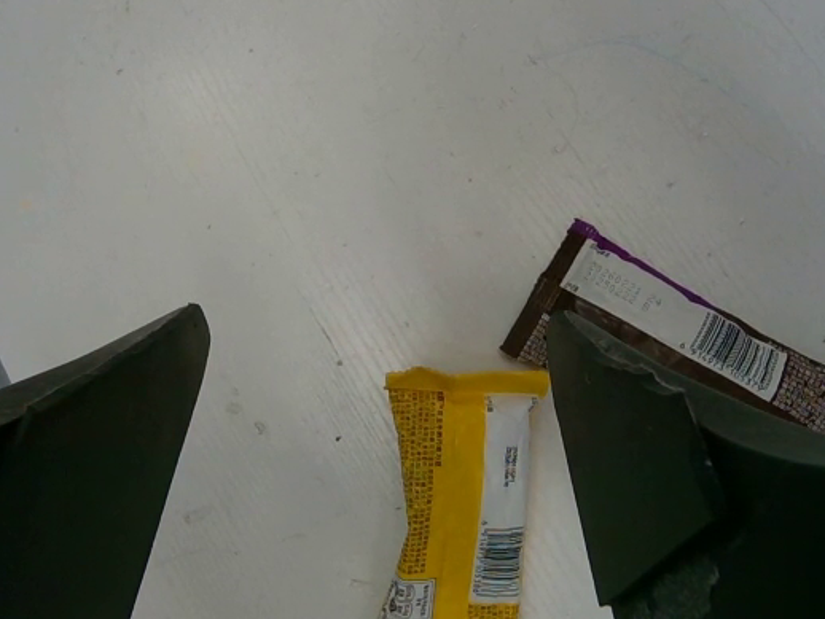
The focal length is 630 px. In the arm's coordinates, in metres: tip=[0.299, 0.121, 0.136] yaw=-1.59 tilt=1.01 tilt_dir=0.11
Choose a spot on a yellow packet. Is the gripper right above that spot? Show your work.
Yellow packet: pixel (462, 422)
Spot straight below the gripper: (443, 325)
Error right in the picture ≈ 0.011 m
Error up in the picture ≈ -0.037 m
Picture right, in the arm's axes = (cos(yaw), sin(yaw)) = (cos(-1.59), sin(-1.59)) = (-0.019, -1.000)
Picture up, in the arm's axes = (-sin(yaw), cos(yaw)) = (1.000, -0.019)
Move = error right * picture right + error up * picture up = 0.011 * (-0.019, -1.000) + (-0.037) * (1.000, -0.019) = (-0.037, -0.010) m
New position = tip + move = (0.299, 0.121) + (-0.037, -0.010) = (0.262, 0.111) m
Length of the move = sqrt((-0.037)^2 + (-0.010)^2) = 0.038 m
Lined up (within 0.02 m)? 0.038 >= 0.02, so no
